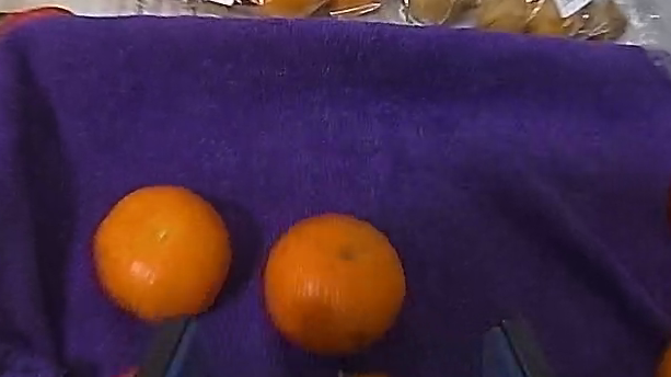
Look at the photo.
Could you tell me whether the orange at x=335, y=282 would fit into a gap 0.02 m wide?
Nope
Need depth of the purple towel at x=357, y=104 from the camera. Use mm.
254 mm
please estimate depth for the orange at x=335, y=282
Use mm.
189 mm
